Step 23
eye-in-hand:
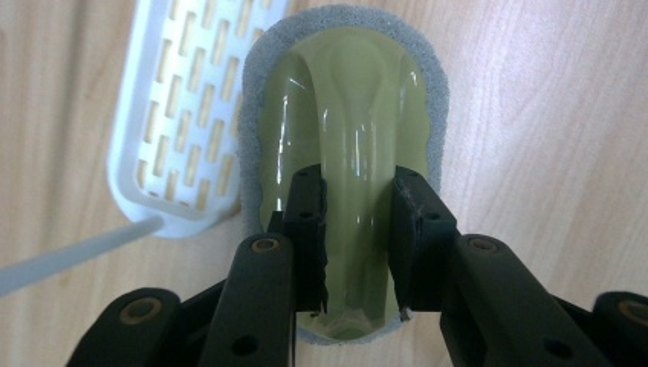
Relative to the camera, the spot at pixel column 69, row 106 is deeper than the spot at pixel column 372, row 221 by 9.5 centimeters.
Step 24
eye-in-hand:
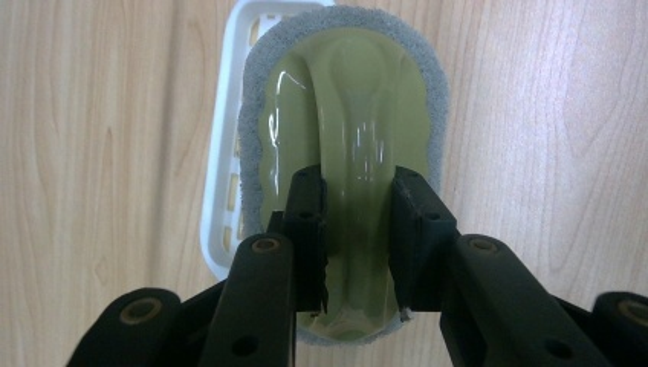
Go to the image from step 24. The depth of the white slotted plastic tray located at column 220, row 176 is 18.7 centimeters.
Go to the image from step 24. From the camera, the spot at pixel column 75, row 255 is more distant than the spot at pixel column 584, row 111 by 8.4 centimeters.
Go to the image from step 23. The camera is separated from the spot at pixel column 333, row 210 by 9.4 centimeters.
